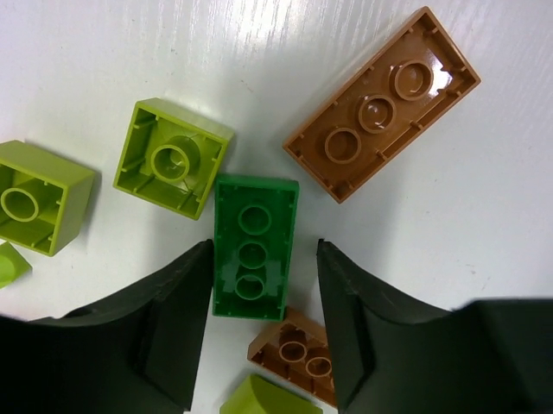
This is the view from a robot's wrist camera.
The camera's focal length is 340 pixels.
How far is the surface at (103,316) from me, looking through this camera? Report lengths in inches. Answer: 2.7
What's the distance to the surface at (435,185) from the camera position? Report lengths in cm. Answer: 13.8
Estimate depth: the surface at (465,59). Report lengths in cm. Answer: 10.8
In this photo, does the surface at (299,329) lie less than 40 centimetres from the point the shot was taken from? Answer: Yes.
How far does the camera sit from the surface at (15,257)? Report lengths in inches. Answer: 5.9
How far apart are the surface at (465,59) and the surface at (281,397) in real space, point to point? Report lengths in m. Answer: 0.171
